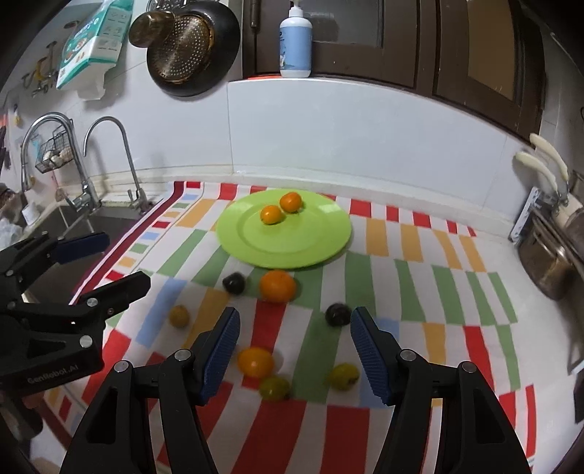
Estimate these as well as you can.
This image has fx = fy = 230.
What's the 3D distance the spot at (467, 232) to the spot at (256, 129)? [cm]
Around 49.8 cm, point to point.
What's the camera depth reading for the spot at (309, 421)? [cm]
Maybe 16.2 cm.
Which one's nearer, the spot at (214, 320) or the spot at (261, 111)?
That's the spot at (214, 320).
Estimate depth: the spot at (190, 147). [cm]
43.6 cm, roughly.
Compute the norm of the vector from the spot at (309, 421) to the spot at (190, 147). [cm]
Straight line: 54.3 cm.
